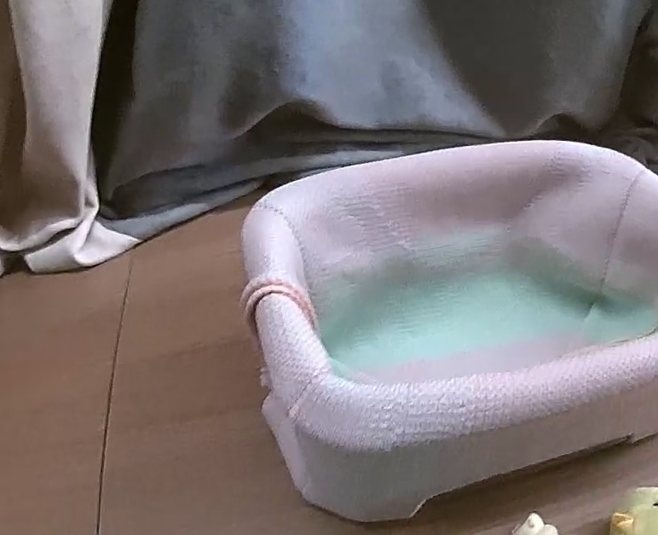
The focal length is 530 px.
- What depth does the camera see point 373,135 at in centimeters? Digits only.
= 48.9
- I want to know how far point 124,227 is from the camera. Give it in centimeters. Digits only.
= 44.7
- Estimate depth: point 346,205. Give it in centimeters. Digits only.
= 25.9
- Depth reading at point 532,399 in centimeters? Digits only.
= 16.7
- What distance is point 379,253 from the camera at in centimeters? Digits only.
= 27.4
- In this picture, how far from the camera is point 131,221 in centimeters? Digits only.
= 45.0
- i need the depth for point 37,307
Give it in centimeters. Digits only.
= 40.2
